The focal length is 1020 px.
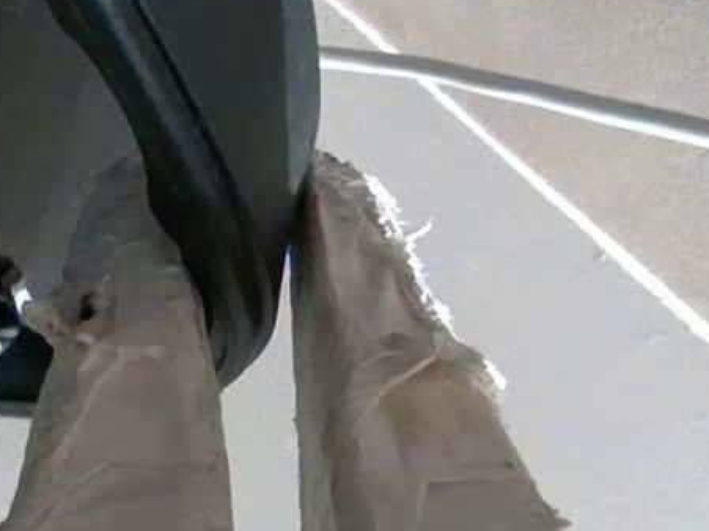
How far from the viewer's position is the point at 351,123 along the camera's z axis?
0.55 metres

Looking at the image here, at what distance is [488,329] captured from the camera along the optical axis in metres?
0.52

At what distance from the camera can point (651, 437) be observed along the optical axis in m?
0.51

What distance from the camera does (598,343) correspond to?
20.44 inches

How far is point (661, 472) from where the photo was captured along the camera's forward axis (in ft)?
1.65

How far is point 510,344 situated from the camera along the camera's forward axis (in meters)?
0.51

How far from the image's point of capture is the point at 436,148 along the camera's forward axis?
0.55 meters

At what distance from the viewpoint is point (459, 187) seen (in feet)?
1.77
